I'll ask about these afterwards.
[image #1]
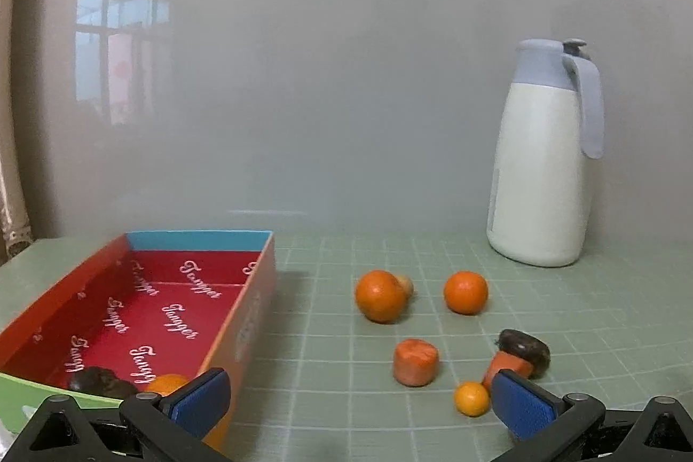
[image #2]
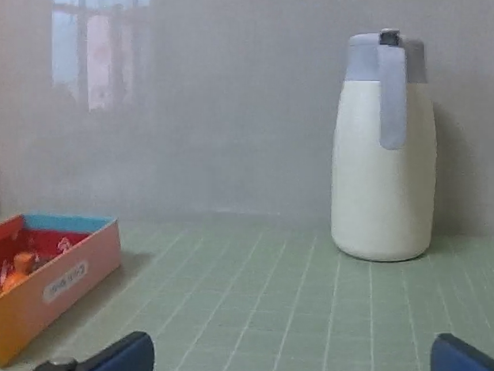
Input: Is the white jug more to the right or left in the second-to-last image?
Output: right
